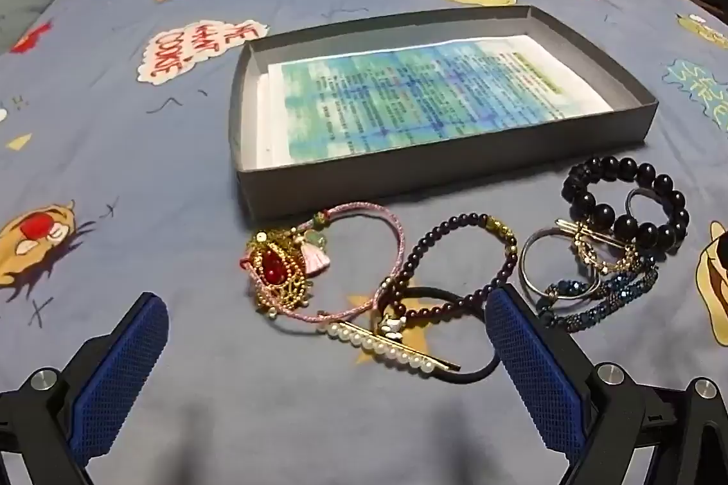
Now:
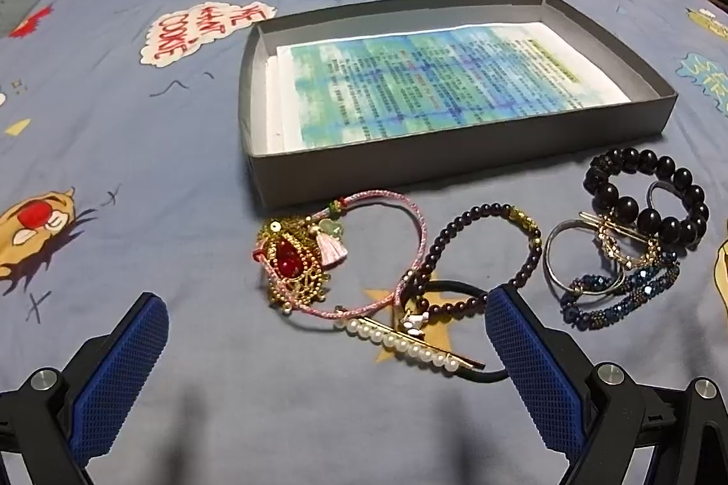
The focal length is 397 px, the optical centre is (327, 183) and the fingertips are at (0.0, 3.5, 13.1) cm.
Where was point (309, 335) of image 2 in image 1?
[293, 338]
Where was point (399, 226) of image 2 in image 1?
[379, 236]
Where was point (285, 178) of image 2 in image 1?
[273, 191]
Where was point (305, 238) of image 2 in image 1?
[290, 247]
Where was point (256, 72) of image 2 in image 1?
[247, 89]
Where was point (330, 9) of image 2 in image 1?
[320, 27]
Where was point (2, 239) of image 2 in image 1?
[6, 249]
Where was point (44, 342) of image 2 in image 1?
[46, 346]
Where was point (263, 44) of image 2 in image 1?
[254, 61]
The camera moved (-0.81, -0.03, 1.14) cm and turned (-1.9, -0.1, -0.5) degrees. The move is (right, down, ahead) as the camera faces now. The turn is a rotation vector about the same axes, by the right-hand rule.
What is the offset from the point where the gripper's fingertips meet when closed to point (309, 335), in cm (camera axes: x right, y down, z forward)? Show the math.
Same point in image 1: (293, 338)
Lens distortion: too large to triangulate
Depth by eye ≈ 16.0 cm
Right of the camera ≈ -0.8 cm
Down from the camera ≈ 6.4 cm
From the fingertips = (right, down, depth) - fingertips = (-0.8, 6.4, 16.0) - (0.0, 3.5, 13.1) = (-0.8, 2.9, 2.9) cm
Between the fingers? no
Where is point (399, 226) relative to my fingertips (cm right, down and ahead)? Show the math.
Same point in image 1: (379, 236)
Lens distortion: small
Without the rotation = (379, 236) rotated by (1.9, 0.1, 0.5) degrees = (379, 223)
Disparity in x = 379 - 399 = -20 px
Pixels from centre = 379 - 327 = 52 px
Depth = (focal length · move right - pixels from centre · move ahead) / disparity = (397 · (-0.81) - 52 · 1.14) / (-20) = (-321.57 - 59.28) / (-20) = -380.85 / (-20) = 19.0 cm
Right of the camera = (x - centre x) · depth / focal length = (399 - 327) · 19.0 / 397 = 3.4 cm
Down from the camera = (y - centre y) · depth / focal length = (226 - 183) · 19.0 / 397 = 2.1 cm
From the fingertips = (right, down, depth) - fingertips = (3.4, 2.1, 19.0) - (0.0, 3.5, 13.1) = (3.4, -1.4, 5.9) cm
Between the fingers? no
